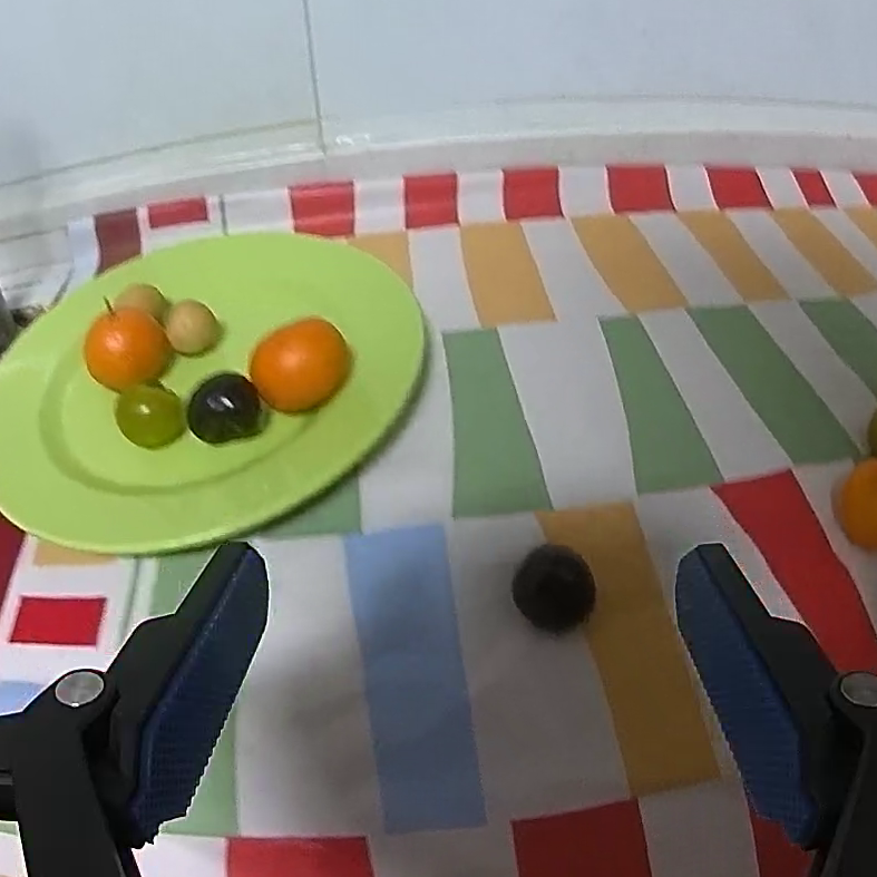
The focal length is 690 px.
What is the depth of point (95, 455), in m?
0.264
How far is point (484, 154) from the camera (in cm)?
42.6
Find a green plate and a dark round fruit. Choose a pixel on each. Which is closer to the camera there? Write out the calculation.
Green plate: at (55, 460), depth: about 25.3 cm
Dark round fruit: at (556, 591), depth: about 19.8 cm
Depths: 19.8 < 25.3
Closer: dark round fruit
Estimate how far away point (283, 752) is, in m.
0.175
